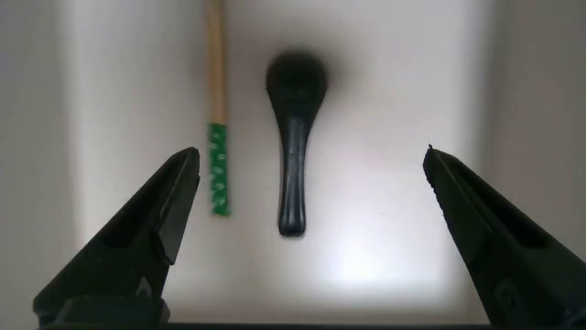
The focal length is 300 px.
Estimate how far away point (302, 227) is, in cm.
24.3
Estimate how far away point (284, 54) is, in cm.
22.4
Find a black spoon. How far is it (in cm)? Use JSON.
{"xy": [293, 148], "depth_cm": 22.1}
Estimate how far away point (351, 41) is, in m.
0.22
